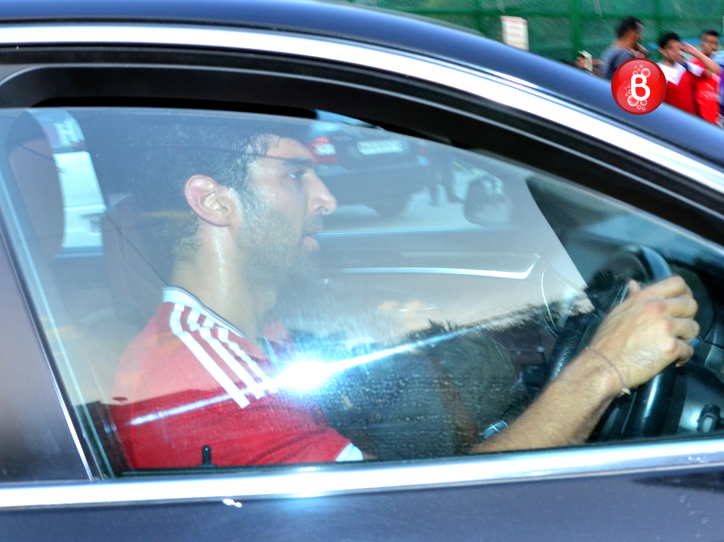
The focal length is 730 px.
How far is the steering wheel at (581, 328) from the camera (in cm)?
123.1
